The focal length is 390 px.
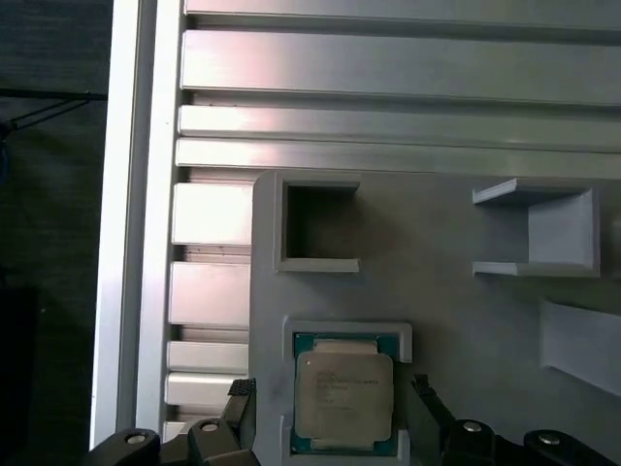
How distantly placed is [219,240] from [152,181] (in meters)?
0.046

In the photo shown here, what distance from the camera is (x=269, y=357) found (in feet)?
0.604

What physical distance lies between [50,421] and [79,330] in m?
0.251

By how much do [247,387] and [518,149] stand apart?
6.80 inches

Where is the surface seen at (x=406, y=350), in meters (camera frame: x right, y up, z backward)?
(0.044, -0.051, -0.172)

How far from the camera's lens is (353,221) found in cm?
18.7

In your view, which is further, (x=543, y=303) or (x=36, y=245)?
(x=36, y=245)

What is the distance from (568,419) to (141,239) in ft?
0.751

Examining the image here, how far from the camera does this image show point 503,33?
19.9cm

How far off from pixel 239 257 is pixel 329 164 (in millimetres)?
66

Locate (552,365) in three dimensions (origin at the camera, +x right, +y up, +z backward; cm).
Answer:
(11.5, -6.1, -18.0)

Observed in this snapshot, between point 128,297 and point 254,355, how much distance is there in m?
0.072

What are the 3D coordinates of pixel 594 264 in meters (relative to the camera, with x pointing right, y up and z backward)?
(0.110, -0.011, -0.147)

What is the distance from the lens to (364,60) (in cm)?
19.7

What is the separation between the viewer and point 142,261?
0.645 feet

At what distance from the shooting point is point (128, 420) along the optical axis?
192 mm

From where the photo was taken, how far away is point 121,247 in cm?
19.4

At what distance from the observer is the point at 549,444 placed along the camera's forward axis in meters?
0.098

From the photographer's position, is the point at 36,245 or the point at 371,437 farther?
the point at 36,245

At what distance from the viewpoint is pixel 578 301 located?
0.186 m

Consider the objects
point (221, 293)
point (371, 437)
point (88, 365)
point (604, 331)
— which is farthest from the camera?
point (88, 365)

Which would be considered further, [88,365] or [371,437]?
[88,365]

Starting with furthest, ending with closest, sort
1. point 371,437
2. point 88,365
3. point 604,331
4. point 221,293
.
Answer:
point 88,365, point 221,293, point 371,437, point 604,331
